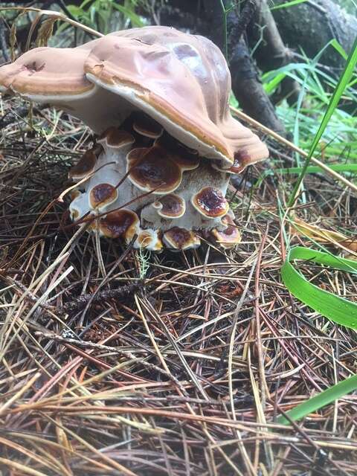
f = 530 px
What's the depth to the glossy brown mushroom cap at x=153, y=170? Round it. about 35 cm
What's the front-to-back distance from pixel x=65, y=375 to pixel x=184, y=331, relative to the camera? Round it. about 5 cm
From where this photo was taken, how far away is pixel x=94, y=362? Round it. about 30 cm
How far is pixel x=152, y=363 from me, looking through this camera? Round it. about 31 cm
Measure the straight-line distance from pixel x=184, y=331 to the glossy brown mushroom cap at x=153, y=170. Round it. about 11 cm
